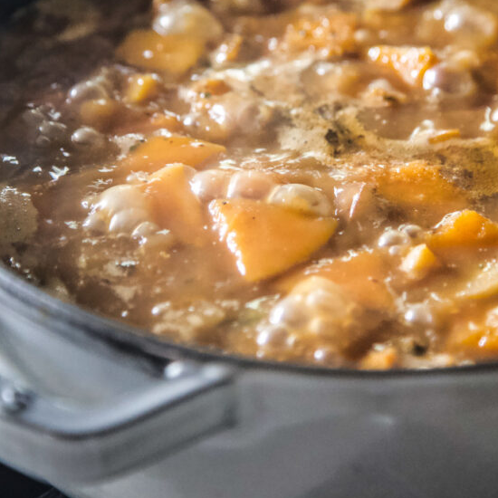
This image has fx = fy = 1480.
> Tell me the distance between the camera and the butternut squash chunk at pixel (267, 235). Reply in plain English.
From the look of it, the butternut squash chunk at pixel (267, 235) is 17.6 in from the camera.
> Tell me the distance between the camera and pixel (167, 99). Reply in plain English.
From the look of it, pixel (167, 99) is 21.0 in from the camera.
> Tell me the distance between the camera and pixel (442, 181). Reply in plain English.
From the look of it, pixel (442, 181) is 19.0 in from the camera.
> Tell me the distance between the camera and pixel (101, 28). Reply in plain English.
From the look of it, pixel (101, 28) is 23.0 in from the camera.
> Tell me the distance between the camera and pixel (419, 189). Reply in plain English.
From the look of it, pixel (419, 189) is 18.9 in from the camera.
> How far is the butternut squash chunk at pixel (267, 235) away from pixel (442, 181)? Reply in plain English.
distance from the butternut squash chunk at pixel (267, 235) to pixel (442, 181) is roughly 2.7 in
